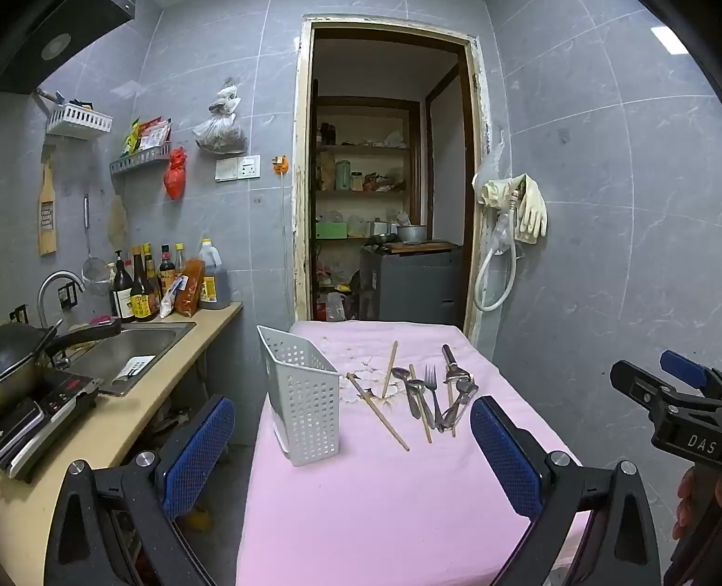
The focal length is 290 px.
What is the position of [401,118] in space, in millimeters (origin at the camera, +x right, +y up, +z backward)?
(360, 1532, -2151)

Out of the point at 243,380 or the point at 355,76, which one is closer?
the point at 243,380

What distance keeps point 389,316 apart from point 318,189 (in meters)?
1.270

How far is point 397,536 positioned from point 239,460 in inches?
46.08

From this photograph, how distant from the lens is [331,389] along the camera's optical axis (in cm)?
32.4

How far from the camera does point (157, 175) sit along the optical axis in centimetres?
85.9

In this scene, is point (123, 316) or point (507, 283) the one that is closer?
point (123, 316)

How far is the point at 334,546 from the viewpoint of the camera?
0.692 feet

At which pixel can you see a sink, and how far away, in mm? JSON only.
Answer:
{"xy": [130, 351], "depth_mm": 730}

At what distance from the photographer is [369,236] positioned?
7.454ft

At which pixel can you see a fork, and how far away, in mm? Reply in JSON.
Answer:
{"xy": [433, 388], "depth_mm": 524}

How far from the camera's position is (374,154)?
224.0cm

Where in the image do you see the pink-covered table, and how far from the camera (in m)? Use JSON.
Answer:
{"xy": [381, 504], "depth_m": 0.272}

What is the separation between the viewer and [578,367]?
66.5cm

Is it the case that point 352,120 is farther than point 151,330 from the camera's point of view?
Yes

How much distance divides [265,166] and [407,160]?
1626 millimetres

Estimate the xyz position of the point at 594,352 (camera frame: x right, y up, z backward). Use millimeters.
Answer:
(674, -153, -605)

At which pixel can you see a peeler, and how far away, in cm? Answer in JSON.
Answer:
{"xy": [453, 365], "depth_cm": 59.5}

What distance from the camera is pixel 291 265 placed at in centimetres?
103.3

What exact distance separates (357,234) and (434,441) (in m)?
2.030

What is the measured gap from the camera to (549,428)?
37.8 centimetres
